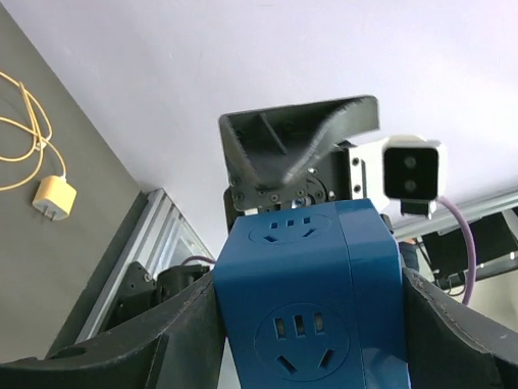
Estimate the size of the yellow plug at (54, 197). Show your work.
Physical size ≈ 5.6 cm
Edges: (47, 217), (63, 178)
Size in pixels = √((63 - 47)² + (217 - 178)²) = 42 px
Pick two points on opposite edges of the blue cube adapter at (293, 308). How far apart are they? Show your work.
Physical size ≈ 5.8 cm
Edges: (224, 320), (401, 292)
Size in pixels = √((401 - 224)² + (320 - 292)²) = 179 px
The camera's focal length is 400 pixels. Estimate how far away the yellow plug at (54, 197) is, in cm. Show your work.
Distance = focal length · physical size / size in pixels = 400 · 5.6 / 42 = 53.3 cm
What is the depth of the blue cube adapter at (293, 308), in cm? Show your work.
Distance = focal length · physical size / size in pixels = 400 · 5.8 / 179 = 13.0 cm
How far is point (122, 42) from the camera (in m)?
0.651
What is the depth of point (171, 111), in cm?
73.1
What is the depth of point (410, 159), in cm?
29.2
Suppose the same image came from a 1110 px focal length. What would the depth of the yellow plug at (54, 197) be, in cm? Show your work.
Distance = focal length · physical size / size in pixels = 1110 · 5.6 / 42 = 148.0 cm
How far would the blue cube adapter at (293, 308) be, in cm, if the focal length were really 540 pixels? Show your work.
Distance = focal length · physical size / size in pixels = 540 · 5.8 / 179 = 17.5 cm
